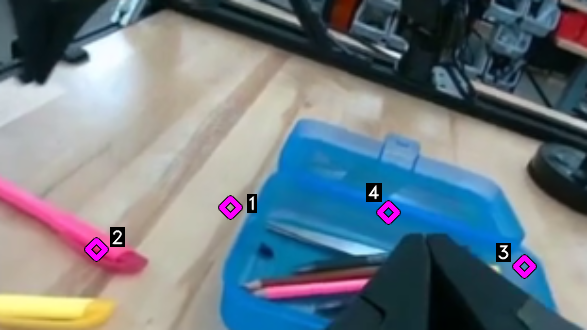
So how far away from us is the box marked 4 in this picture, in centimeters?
Roughly 38 centimetres from the viewpoint.
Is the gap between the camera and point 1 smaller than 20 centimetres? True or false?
false
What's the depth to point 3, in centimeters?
36 centimetres, roughly.
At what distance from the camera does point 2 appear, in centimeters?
It's roughly 31 centimetres from the lens.
